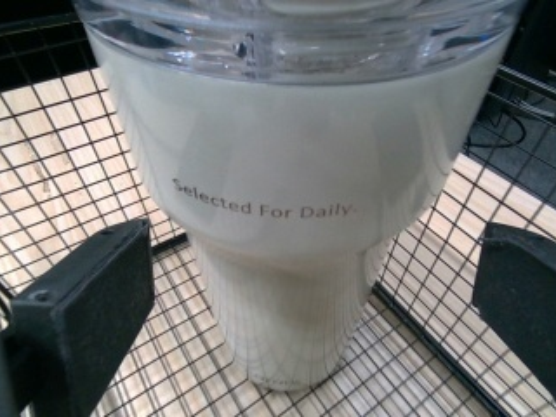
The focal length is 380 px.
closer to viewer point [270, 291] vs the cream tumbler at pixel [291, 226]:
The cream tumbler at pixel [291, 226].
point [443, 131] or point [391, 395] farther away:
Point [391, 395].
camera range to point [522, 369]:
222 mm.
distance from camera to point [480, 327]:
241 mm.
point [52, 209] depth value:
310 mm.
point [369, 318] depth value:
244 mm.
